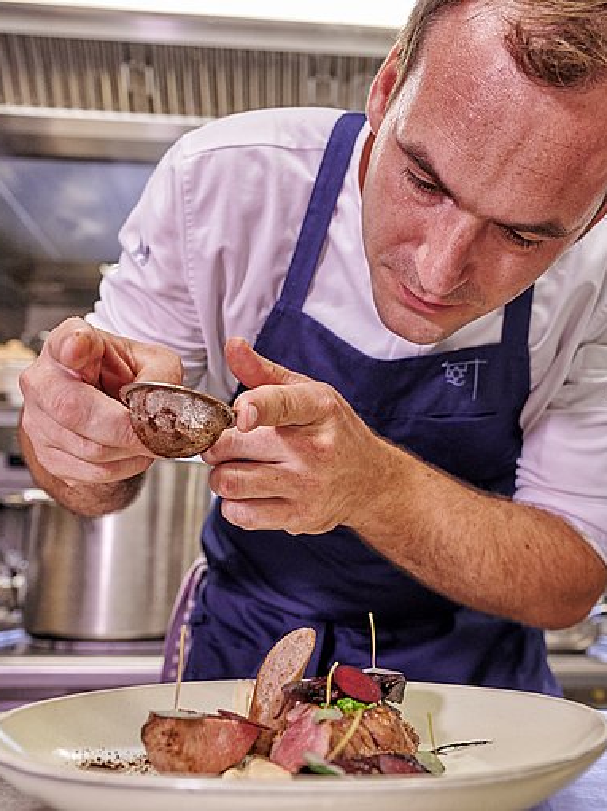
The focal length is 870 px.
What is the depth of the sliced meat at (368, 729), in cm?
70.3
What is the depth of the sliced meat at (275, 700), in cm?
83.6
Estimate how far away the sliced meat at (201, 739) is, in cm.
66.9
